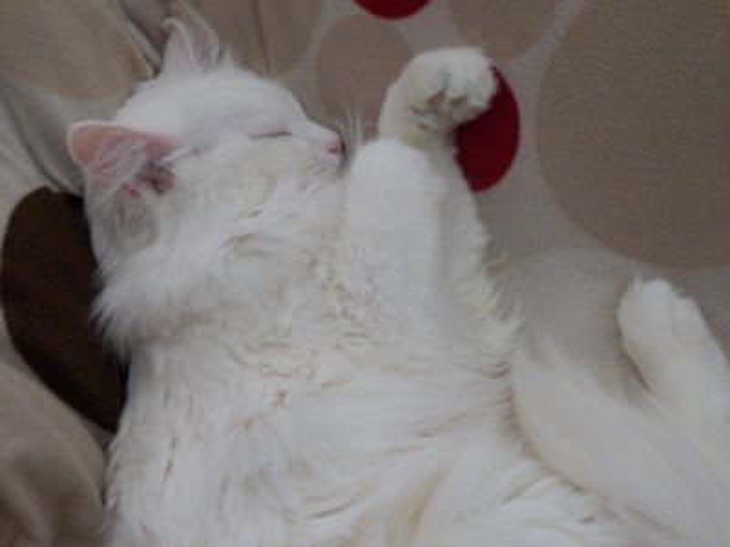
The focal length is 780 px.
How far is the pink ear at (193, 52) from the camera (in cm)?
50.0
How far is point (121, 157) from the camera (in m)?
0.448
